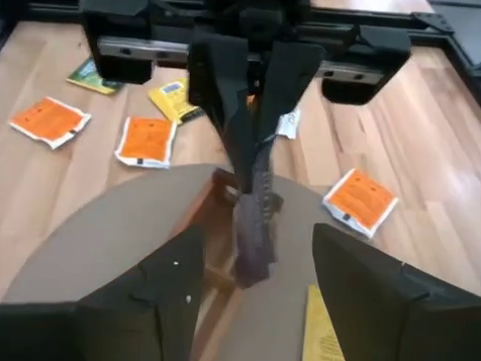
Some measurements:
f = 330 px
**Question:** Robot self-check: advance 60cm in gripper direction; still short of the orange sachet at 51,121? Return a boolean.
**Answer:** false

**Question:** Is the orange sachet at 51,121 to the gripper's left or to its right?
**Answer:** left

